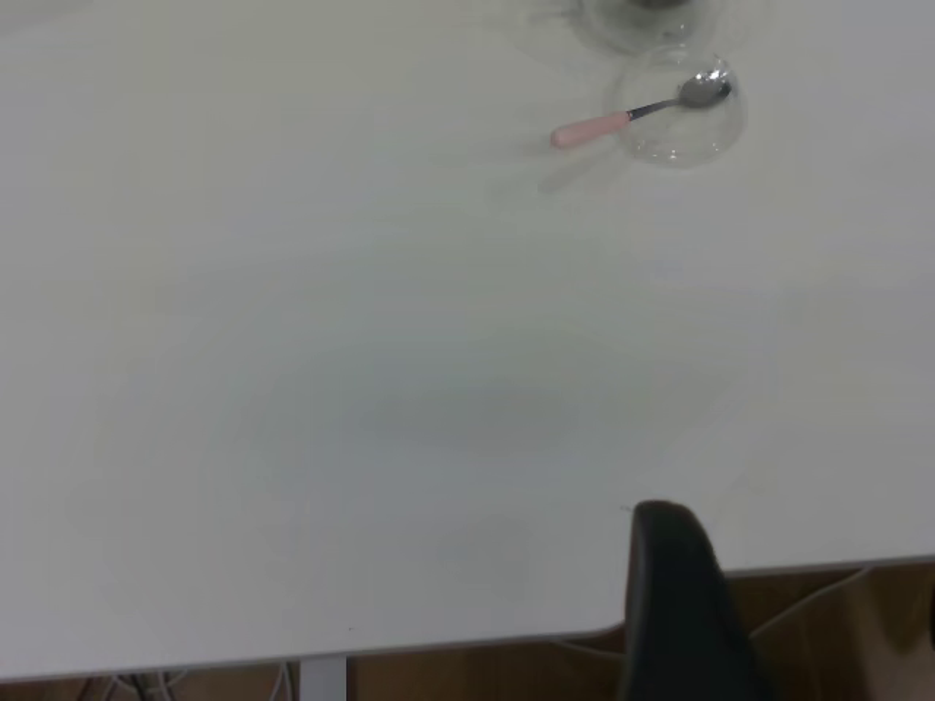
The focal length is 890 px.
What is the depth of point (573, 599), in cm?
44.5
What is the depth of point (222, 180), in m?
0.562
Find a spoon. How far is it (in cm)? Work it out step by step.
Pixel: (703, 91)
Opposite edges: (553, 133), (730, 82)
Apparent size = √((730 − 553)² + (133 − 82)²) = 184 px
Physical size ≈ 12.3 cm
Depth = focal length × physical size ÷ apparent size = 890 × 12.3 ÷ 184 = 59.5 cm
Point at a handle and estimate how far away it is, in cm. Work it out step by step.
Pixel: (579, 132)
Opposite edges: (552, 140), (629, 120)
Apparent size = √((629 − 552)² + (140 − 120)²) = 80 px
Physical size ≈ 5.1 cm
Depth = focal length × physical size ÷ apparent size = 890 × 5.1 ÷ 80 = 56.7 cm
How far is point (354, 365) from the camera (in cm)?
50.4
